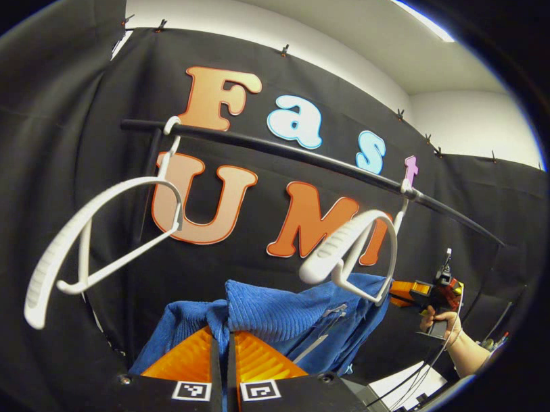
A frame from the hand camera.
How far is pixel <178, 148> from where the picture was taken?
59 cm
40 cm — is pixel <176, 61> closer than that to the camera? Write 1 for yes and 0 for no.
0
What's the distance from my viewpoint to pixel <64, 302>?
37 cm
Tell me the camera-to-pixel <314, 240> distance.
80 cm
